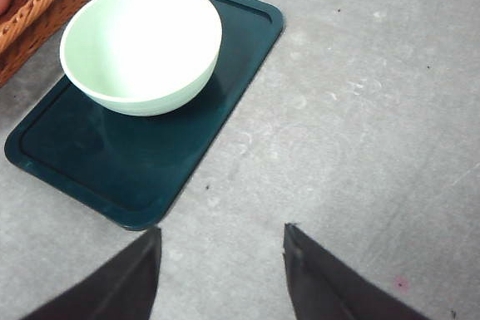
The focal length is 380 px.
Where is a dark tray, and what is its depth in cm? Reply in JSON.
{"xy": [126, 164], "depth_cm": 32.0}
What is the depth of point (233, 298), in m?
0.269
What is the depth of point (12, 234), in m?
0.300
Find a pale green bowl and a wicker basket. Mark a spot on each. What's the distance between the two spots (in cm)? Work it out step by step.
Pale green bowl: pixel (141, 46), depth ≈ 36.4 cm
Wicker basket: pixel (35, 15), depth ≈ 33.9 cm
Difference in the image plane ≈ 9.1 cm
Depth difference = 36.4 − 33.9 = 2.5 cm
Total distance = √(difference in the image plane² + depth difference²) = √(9.1² + 2.5²) = 9.4 cm
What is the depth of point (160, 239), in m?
0.119
